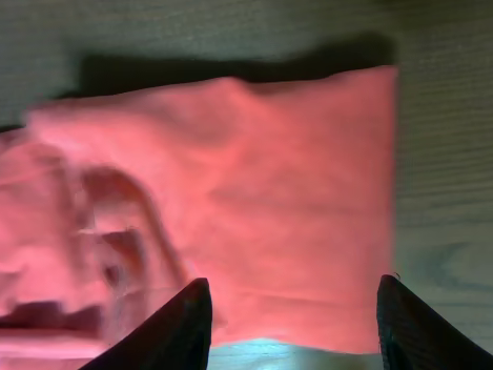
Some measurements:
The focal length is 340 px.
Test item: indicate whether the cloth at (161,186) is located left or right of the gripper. Left.
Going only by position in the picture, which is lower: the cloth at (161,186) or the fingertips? The fingertips.
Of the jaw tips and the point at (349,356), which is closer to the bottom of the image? The point at (349,356).
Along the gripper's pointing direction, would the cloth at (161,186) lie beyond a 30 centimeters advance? No.
